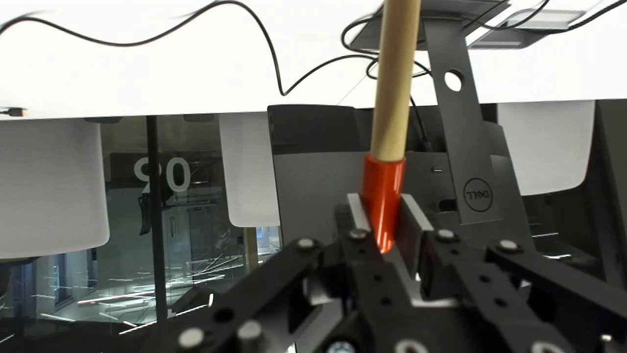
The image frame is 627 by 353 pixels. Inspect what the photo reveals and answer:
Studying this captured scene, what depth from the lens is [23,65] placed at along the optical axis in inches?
26.57

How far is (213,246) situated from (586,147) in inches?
177.80

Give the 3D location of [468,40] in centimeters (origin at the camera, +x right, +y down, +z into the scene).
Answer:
(32.9, -28.7, 76.2)

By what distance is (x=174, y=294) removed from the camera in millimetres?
4870

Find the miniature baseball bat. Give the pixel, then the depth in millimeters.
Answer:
[396, 74], 149 millimeters

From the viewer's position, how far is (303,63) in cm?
78.9

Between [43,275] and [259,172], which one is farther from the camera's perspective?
[43,275]

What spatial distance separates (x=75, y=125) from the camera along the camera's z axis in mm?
1268

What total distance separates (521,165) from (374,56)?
3.261 feet

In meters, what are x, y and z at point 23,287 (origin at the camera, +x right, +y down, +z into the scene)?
(-3.393, 1.296, 4.220)

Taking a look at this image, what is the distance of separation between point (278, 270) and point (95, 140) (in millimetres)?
1423

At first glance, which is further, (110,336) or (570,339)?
(110,336)

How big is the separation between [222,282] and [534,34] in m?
5.023

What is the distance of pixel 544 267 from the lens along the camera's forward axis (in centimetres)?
11.1

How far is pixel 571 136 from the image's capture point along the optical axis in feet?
4.911

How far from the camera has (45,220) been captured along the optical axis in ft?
4.158

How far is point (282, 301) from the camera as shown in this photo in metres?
0.098

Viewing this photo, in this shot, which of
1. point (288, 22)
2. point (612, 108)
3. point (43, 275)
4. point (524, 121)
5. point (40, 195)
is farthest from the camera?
point (43, 275)
